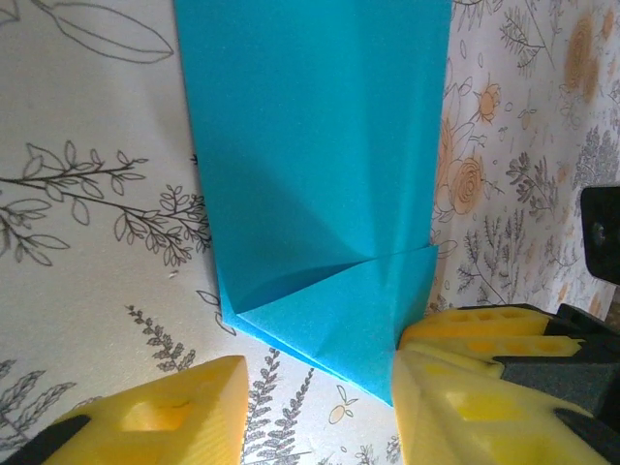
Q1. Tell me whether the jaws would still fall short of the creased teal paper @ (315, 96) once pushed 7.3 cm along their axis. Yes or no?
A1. no

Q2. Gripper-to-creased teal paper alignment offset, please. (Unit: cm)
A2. You'd go 0.1 cm to the left and 6.0 cm up.

